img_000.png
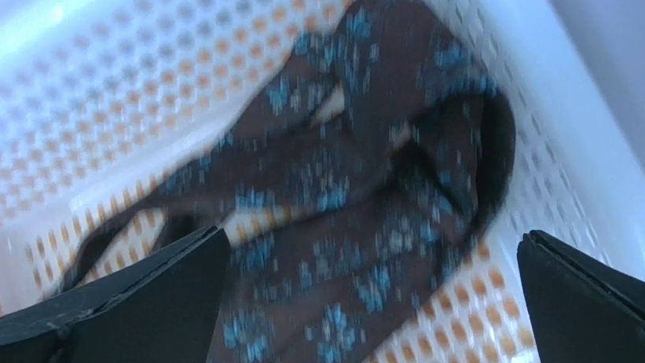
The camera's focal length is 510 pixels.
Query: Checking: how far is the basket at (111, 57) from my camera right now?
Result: approx. 10 inches
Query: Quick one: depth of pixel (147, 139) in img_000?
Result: approx. 12 inches
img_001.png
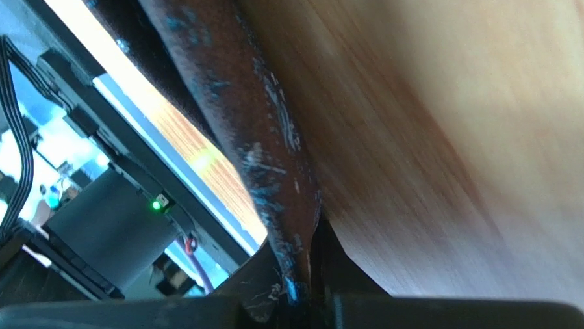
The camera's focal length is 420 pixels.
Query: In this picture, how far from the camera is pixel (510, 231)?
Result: approx. 3 inches
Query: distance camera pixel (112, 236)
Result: approx. 9 inches
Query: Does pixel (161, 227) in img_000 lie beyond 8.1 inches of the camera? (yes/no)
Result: yes
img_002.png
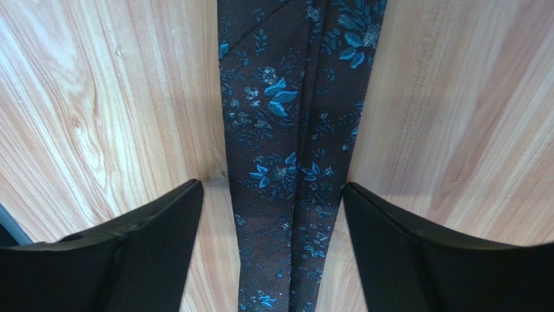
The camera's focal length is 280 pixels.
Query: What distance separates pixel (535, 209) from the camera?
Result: approx. 6 inches
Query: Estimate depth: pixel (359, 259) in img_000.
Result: approx. 10 inches
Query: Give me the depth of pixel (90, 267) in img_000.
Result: approx. 12 inches
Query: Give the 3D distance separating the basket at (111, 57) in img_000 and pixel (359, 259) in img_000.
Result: approx. 6 inches
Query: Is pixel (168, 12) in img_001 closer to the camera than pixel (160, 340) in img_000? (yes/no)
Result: yes
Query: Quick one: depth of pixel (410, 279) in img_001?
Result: approx. 5 inches
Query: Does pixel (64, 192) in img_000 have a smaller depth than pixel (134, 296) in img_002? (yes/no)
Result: no
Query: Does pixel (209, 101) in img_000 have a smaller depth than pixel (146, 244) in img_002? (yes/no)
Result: no
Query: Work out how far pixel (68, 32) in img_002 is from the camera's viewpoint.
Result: approx. 4 inches
